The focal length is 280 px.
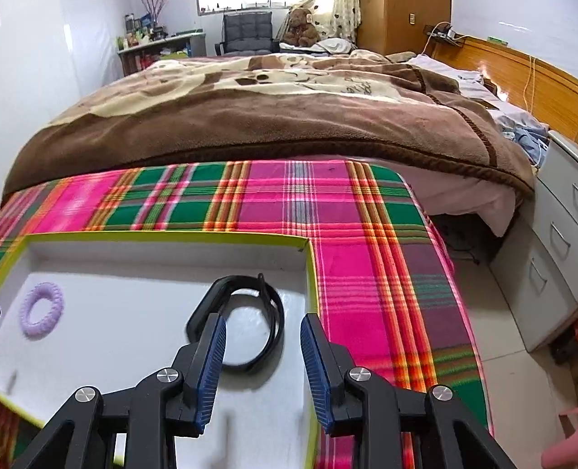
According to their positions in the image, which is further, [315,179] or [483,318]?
[483,318]

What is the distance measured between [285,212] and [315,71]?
902 millimetres

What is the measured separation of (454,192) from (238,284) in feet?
2.18

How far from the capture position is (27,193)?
300 millimetres

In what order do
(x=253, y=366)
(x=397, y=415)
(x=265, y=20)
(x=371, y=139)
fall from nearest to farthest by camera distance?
1. (x=397, y=415)
2. (x=253, y=366)
3. (x=371, y=139)
4. (x=265, y=20)

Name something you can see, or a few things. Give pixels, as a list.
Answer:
- black band (245, 324)

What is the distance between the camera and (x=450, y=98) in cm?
87.6

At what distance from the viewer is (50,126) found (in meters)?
0.60

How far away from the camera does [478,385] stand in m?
0.14

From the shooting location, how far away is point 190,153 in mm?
579

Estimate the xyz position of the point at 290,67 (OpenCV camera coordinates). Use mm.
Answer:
(25, -735, 1071)

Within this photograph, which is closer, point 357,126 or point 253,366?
point 253,366

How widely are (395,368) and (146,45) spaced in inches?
110.04

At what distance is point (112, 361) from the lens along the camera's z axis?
0.14 metres

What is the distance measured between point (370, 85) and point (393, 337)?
0.98m

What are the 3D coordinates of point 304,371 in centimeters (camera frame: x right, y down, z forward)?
(1.1, 8.0, 14.9)

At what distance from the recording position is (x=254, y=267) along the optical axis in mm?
195

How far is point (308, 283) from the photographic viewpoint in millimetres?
173
